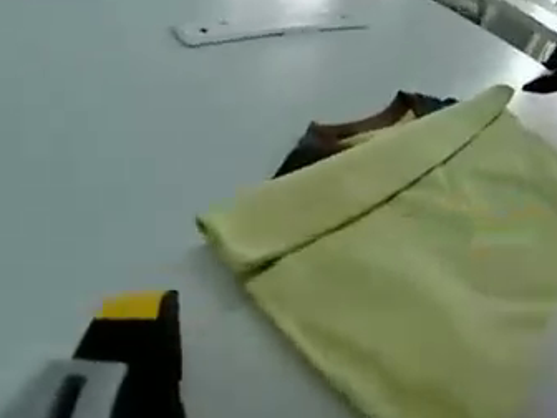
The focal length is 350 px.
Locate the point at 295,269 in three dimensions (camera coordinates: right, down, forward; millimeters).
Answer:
(8, 31, 180)

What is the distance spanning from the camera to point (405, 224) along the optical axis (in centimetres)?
21.2

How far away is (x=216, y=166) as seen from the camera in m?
0.222

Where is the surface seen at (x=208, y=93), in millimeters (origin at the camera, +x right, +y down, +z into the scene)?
(-61, -90, 271)

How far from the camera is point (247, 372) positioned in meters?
0.146

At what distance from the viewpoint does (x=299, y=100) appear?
0.287 metres

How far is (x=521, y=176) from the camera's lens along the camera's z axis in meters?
0.266

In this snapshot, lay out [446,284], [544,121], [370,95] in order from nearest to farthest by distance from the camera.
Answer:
[446,284] < [370,95] < [544,121]

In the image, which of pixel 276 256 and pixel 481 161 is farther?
pixel 481 161

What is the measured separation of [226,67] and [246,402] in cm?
26.9

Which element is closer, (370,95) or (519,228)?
(519,228)

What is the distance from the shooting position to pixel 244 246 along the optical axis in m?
0.176

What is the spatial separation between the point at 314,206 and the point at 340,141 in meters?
0.075

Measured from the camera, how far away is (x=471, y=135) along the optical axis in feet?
0.940

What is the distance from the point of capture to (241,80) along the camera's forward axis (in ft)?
0.960

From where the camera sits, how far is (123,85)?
0.852ft

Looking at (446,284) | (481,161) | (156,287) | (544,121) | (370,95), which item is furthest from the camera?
(544,121)

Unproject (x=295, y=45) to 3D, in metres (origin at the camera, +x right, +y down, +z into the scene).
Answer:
(0.013, -0.179, 0.358)

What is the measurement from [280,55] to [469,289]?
0.280m

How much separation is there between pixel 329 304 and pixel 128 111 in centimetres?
19.4

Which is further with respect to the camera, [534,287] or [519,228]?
[519,228]

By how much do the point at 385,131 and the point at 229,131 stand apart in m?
0.126

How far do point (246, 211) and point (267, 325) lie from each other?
0.061m
